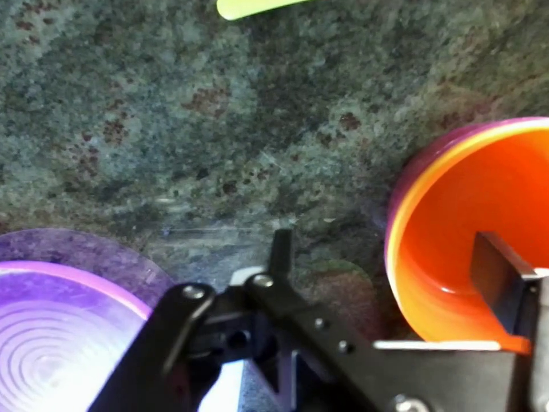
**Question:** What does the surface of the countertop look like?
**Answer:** Mottled, speckled stone

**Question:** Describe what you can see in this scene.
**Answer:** A robot gripper with dark jaws and metal screws is over a speckled, stone-like counter. A container with an orange inside is on the right, and a shiny purple dish is at the lower left. The tip of a lime green object shows at the top edge.

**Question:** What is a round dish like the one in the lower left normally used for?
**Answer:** It is normally used for holding or serving food.

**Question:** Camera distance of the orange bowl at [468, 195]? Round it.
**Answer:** 0.22 metres

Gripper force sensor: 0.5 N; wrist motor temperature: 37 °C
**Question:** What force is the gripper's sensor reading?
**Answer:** The gripper force sensor reads 0.5 N.

